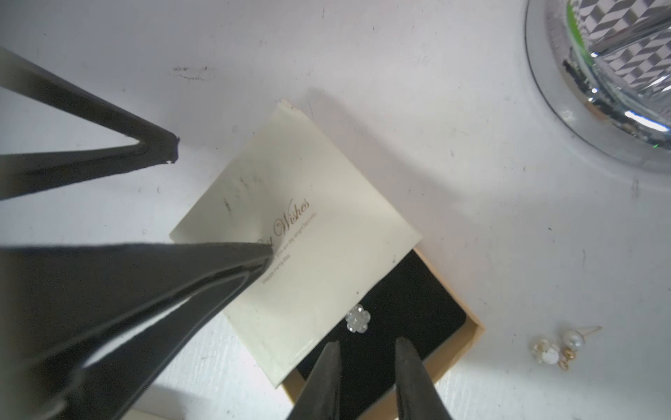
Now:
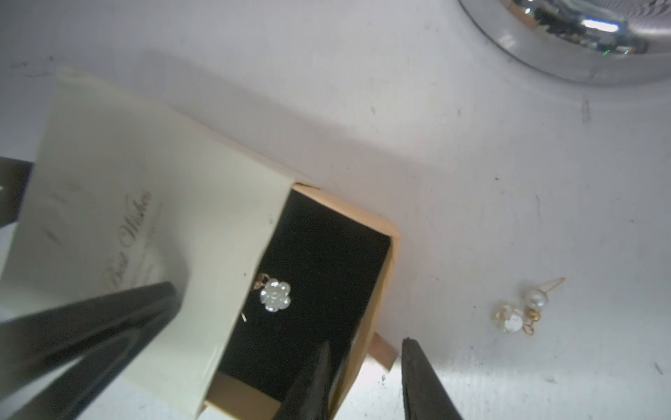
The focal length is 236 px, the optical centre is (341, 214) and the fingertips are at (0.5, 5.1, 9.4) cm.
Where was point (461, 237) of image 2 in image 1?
[511, 271]
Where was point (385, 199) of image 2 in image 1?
[450, 227]
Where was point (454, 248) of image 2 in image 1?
[504, 279]
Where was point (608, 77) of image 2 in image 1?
[657, 166]
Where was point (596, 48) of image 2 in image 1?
[647, 141]
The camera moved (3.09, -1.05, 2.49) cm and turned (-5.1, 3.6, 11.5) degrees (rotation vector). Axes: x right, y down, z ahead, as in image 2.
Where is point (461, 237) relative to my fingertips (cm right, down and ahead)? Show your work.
Match in image 1: (511, 271)
Lens distortion: small
With the camera's turn undone = (511, 271) rotated by (5.1, -3.6, -11.5) degrees = (493, 216)
Shift in x = 493 - 461 = 32 px
Pixels from centre = 493 - 341 = 152 px
Depth = (focal length × move right - pixels from centre × move ahead) / shift = (236 × 3.09 - 152 × 2.49) / 32 = (729.24 - 378.48) / 32 = 350.76 / 32 = 11.0 cm
Right of the camera = (x - centre x) × depth / focal length = (461 - 341) × 11.0 / 236 = 5.6 cm
Down from the camera = (y - centre y) × depth / focal length = (237 - 214) × 11.0 / 236 = 1.1 cm
From the fingertips = (right, down, depth) - fingertips = (5.6, 1.1, 11.0) - (0.5, 5.1, 9.4) = (5.1, -4.0, 1.6) cm
Would closing now pinch that exact spot? no
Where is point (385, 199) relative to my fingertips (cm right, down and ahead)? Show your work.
Match in image 1: (450, 227)
Lens distortion: small
With the camera's turn undone = (450, 227) rotated by (5.1, -3.6, -11.5) degrees = (431, 186)
Shift in x = 431 - 385 = 46 px
Pixels from centre = 431 - 341 = 90 px
Depth = (focal length × move right - pixels from centre × move ahead) / shift = (236 × 3.09 - 90 × 2.49) / 46 = (729.24 - 224.1) / 46 = 505.14 / 46 = 11.0 cm
Right of the camera = (x - centre x) × depth / focal length = (385 - 341) × 11.0 / 236 = 2.1 cm
Down from the camera = (y - centre y) × depth / focal length = (199 - 214) × 11.0 / 236 = -0.7 cm
From the fingertips = (right, down, depth) - fingertips = (2.1, -0.7, 11.0) - (0.5, 5.1, 9.4) = (1.6, -5.8, 1.6) cm
Would closing now pinch that exact spot? no
